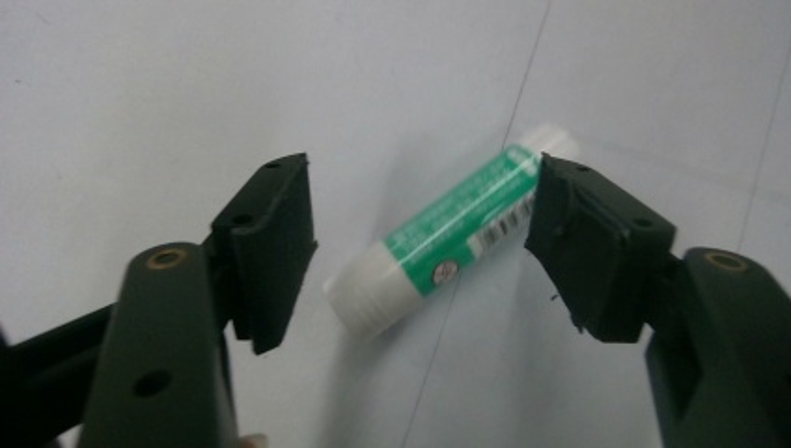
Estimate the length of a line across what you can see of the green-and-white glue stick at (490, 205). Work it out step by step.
Physical size ≈ 9.7 cm
Edge pixels: (340, 316), (575, 144)
Size in pixels = √((575 − 340)² + (316 − 144)²) = 291 px
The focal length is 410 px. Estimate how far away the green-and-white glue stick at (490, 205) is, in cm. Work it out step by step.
Distance = focal length × physical size ÷ size in pixels = 410 × 9.7 ÷ 291 = 13.7 cm
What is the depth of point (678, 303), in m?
0.071
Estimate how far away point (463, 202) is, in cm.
13.3
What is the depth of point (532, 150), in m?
0.135
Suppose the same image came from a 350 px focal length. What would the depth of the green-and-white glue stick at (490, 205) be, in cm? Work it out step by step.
Distance = focal length × physical size ÷ size in pixels = 350 × 9.7 ÷ 291 = 11.7 cm
